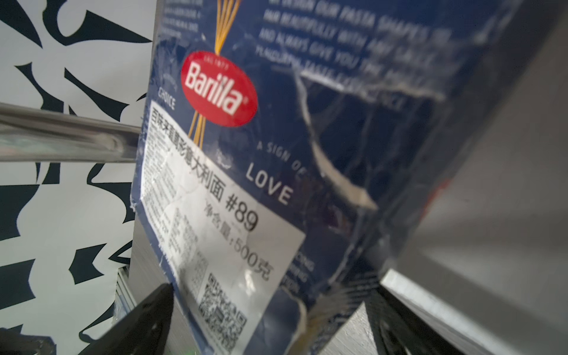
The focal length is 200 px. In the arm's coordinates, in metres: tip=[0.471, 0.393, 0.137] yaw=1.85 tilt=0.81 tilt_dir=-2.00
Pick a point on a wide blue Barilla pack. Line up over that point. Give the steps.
Wide blue Barilla pack: pixel (276, 137)
Spot straight below the gripper: (275, 292)
Offset right in the picture ≈ 0.026 m
Offset up in the picture ≈ 0.060 m
Picture right, in the arm's axes = (cos(yaw), sin(yaw)) = (cos(1.85), sin(1.85)) = (-0.276, 0.961)
Picture up, in the arm's axes = (-sin(yaw), cos(yaw)) = (-0.961, -0.276)
Move = offset right * picture right + offset up * picture up = 0.026 * (-0.276, 0.961) + 0.060 * (-0.961, -0.276) = (-0.065, 0.008) m
New position = tip + move = (0.471, 0.393) + (-0.065, 0.008) = (0.406, 0.401) m
Distance to move = sqrt((-0.065)^2 + 0.008^2) = 0.065 m
Lined up before moving (within 0.02 m)? 0.065 >= 0.02, so no
